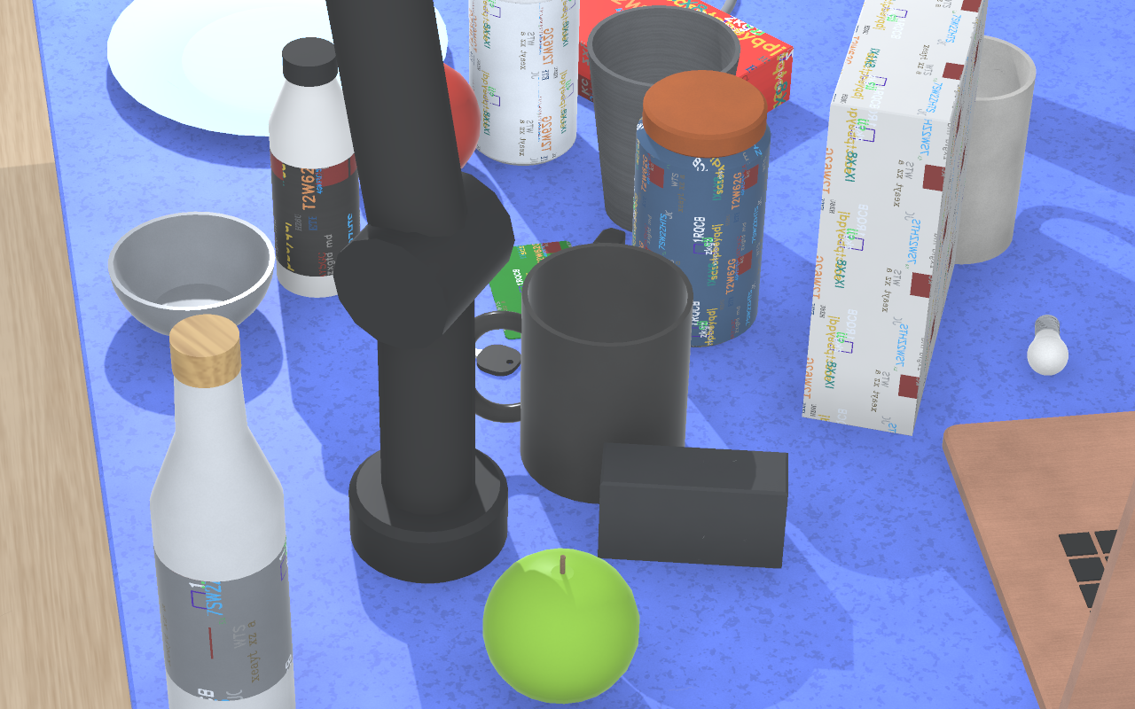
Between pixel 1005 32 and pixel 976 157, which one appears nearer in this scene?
pixel 976 157

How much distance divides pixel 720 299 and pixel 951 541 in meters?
0.196

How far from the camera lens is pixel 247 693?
1.315 m

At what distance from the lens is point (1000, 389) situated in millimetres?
1569

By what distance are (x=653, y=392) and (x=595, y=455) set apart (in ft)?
0.157

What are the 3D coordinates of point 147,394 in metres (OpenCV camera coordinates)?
(-0.229, 0.022, 1.552)

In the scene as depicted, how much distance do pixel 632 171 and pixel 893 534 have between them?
29.4cm

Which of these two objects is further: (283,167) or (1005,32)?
(1005,32)

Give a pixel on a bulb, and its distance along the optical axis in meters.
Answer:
(1047, 347), 1.566 meters

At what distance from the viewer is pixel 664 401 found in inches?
57.49

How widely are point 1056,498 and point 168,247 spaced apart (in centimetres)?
52.0

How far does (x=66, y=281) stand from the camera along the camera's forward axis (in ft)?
9.250

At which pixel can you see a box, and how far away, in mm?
(891, 208), 1449 mm

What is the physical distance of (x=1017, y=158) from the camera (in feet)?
5.347

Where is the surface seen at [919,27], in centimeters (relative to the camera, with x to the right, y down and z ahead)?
(18.3, -17.0, 147.8)

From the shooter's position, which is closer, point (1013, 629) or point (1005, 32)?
point (1013, 629)

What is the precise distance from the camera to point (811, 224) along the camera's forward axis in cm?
168.8

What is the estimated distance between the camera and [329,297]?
1.624 m

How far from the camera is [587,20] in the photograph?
1.787 metres
